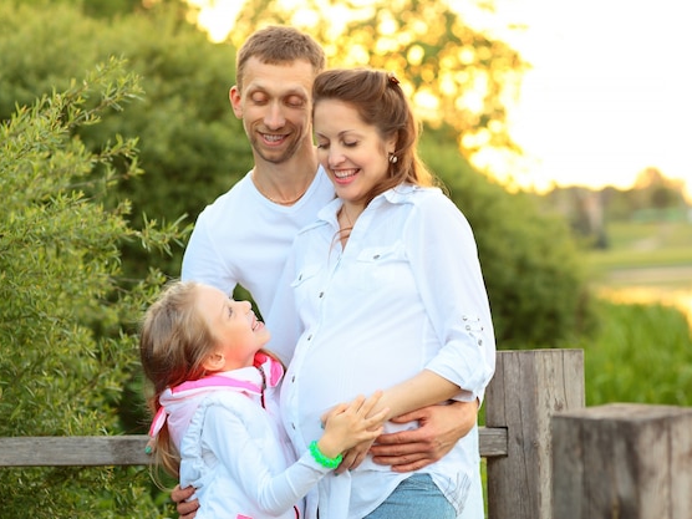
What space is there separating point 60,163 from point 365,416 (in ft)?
7.11

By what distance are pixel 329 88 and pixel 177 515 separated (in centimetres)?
304

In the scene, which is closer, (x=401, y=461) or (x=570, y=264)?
(x=401, y=461)

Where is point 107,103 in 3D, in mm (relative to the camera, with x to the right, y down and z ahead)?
(-847, -553, 3887)

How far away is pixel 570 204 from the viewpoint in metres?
23.3

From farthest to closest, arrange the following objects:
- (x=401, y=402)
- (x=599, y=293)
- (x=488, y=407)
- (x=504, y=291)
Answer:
(x=599, y=293), (x=504, y=291), (x=488, y=407), (x=401, y=402)

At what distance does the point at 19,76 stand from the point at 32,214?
3.55m

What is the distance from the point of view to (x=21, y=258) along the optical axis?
3.54 meters

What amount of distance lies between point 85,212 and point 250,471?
1.49 metres

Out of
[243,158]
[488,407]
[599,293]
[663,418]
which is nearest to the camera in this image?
[663,418]

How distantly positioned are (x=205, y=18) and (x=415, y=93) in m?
2.67

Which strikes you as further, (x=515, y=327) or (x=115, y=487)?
(x=515, y=327)

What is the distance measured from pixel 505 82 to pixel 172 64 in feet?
23.6

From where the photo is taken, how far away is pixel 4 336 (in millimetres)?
3535

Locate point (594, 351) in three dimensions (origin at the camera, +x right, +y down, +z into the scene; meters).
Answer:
(2.15, 0.80, 9.45)

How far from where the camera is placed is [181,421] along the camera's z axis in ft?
8.88

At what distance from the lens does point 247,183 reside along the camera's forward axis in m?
3.33

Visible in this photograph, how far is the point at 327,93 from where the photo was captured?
8.93 ft

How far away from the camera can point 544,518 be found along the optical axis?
309cm

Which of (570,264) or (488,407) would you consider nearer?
(488,407)

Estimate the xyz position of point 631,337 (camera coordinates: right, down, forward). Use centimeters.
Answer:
(276, 76, 1056)

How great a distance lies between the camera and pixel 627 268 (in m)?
42.0

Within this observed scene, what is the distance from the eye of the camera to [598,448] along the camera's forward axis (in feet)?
6.50
